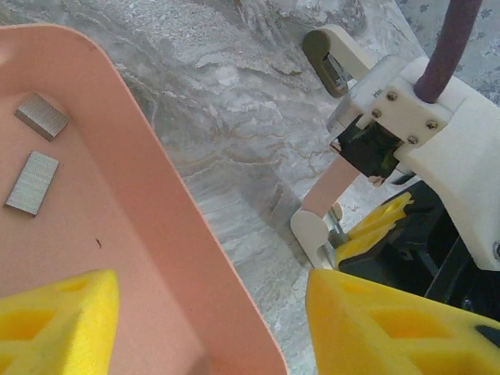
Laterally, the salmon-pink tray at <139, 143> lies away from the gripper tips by 0.031m to the left.
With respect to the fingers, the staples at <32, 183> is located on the left.
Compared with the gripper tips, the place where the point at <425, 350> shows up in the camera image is lower.
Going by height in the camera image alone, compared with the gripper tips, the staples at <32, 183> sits higher.
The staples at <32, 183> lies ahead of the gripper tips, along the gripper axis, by 0.061m.
